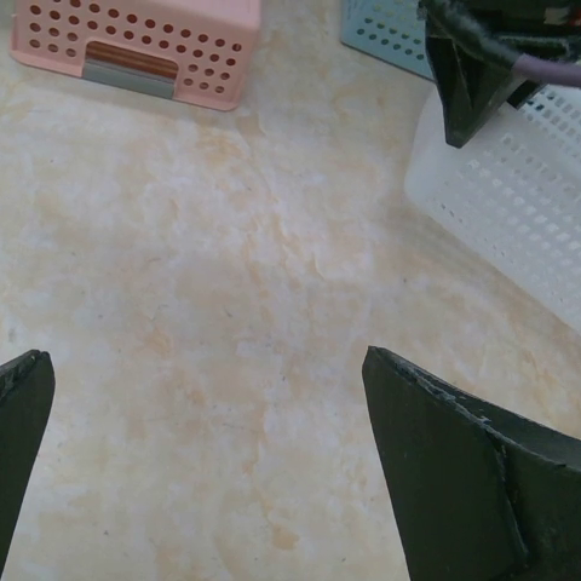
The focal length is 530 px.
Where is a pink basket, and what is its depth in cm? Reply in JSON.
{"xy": [179, 41], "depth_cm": 42.9}
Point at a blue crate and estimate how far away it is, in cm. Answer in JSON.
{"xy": [381, 24], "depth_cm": 54.4}
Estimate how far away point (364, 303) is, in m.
0.452
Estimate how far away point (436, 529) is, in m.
0.102
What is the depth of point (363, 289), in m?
0.457
